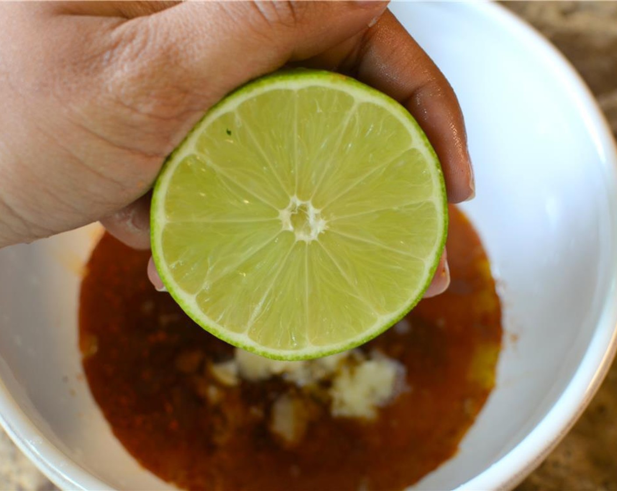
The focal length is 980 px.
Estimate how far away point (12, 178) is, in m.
0.17
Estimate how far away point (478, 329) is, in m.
0.23
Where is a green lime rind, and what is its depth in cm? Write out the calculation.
Position in the image: (187, 147)
Edge pixels: (229, 343), (355, 81)
Apparent span = √((355 - 229)² + (343 - 81)²) = 291 px
Actual span ≈ 5.1 cm
Depth = focal length × actual span / apparent span = 980 × 5.1 / 291 = 17.2 cm
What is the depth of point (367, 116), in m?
0.17
